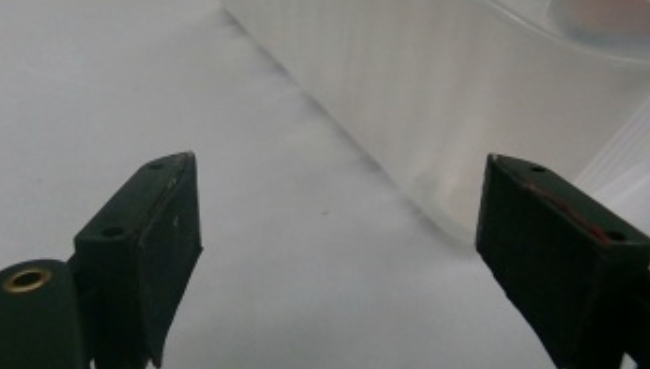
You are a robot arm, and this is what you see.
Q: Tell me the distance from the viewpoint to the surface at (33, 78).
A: 9.0 in
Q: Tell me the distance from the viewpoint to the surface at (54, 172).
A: 7.5 in
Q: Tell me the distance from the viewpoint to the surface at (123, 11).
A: 10.7 in
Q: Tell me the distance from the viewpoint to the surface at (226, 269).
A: 6.6 in
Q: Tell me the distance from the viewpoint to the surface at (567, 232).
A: 3.0 in
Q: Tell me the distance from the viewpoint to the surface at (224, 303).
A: 6.3 in
